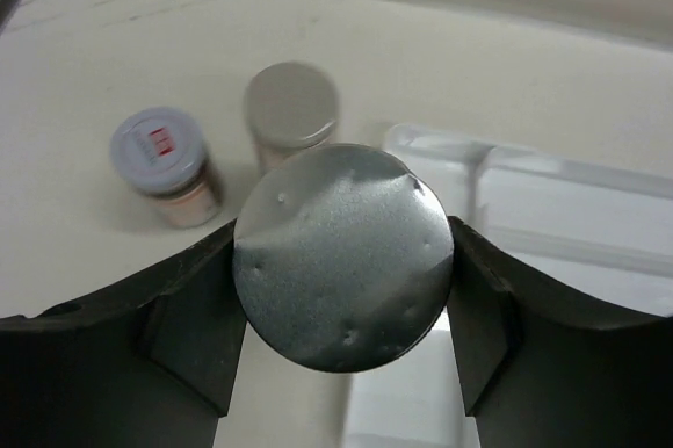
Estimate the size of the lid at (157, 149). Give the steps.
Physical size ≈ 6.0 cm
Edge pixels: (117, 170), (199, 129)
Apparent size = √((199 − 117)² + (170 − 129)²) = 92 px
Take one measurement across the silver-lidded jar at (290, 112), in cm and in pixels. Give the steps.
Physical size ≈ 5.6 cm
Edge pixels: (247, 126), (337, 97)
Apparent size = √((337 − 247)² + (126 − 97)²) = 95 px
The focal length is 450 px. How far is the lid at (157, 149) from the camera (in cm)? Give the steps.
Distance from the camera = focal length × physical size ÷ apparent size = 450 × 6.0 ÷ 92 = 29.3 cm
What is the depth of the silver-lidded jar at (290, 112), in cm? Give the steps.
Distance from the camera = focal length × physical size ÷ apparent size = 450 × 5.6 ÷ 95 = 26.5 cm
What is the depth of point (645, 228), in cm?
42.5
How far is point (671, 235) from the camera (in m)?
0.425
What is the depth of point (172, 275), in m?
0.093
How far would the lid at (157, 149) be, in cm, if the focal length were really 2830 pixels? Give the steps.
Distance from the camera = focal length × physical size ÷ apparent size = 2830 × 6.0 ÷ 92 = 184.6 cm
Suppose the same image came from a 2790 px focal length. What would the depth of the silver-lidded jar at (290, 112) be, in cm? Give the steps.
Distance from the camera = focal length × physical size ÷ apparent size = 2790 × 5.6 ÷ 95 = 164.5 cm
